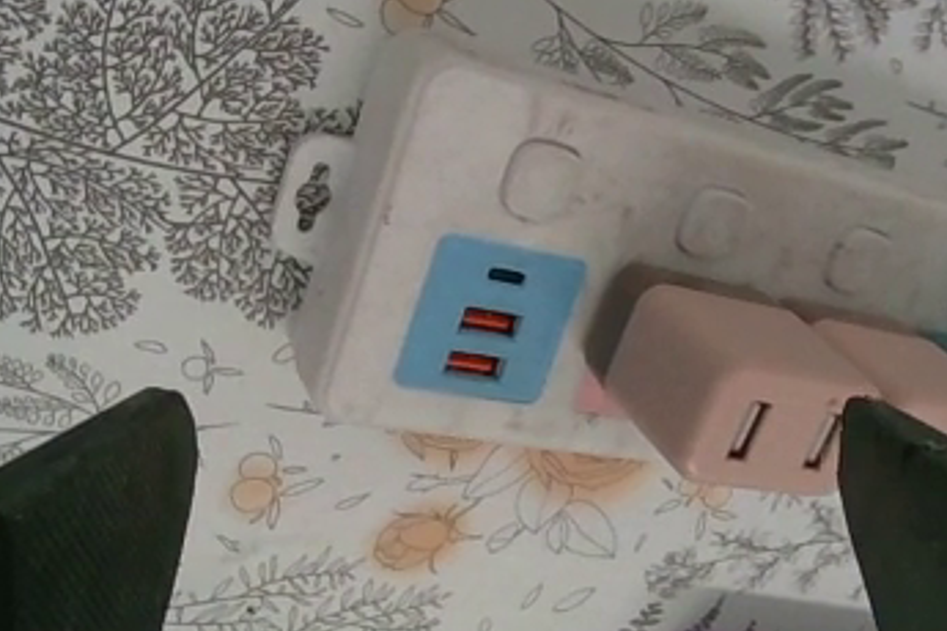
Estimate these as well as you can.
What advance is still needed to bring the fingertips level with the blue outlet at x=492, y=316?

about 5.3 centimeters

Please check if the fingers are aligned to the blue outlet at x=492, y=316 within 2.1 centimeters.

no

How deep is the power strip at x=487, y=152 relative to the fingertips, in the gripper's pointing direction?

about 6.8 centimeters

